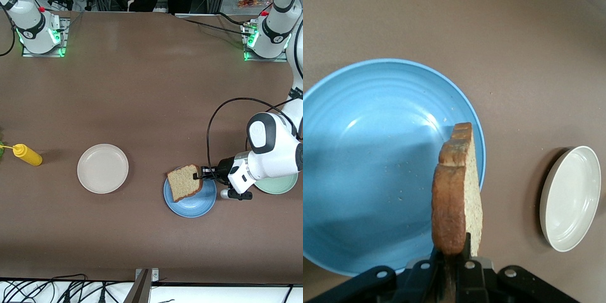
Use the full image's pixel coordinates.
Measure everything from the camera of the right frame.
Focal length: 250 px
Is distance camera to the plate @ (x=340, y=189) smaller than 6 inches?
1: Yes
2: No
2

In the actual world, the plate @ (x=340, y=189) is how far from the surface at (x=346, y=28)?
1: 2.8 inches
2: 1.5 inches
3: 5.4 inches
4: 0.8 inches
3

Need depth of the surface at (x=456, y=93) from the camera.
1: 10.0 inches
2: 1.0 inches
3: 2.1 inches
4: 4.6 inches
1

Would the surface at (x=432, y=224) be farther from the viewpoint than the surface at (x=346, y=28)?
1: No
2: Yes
1

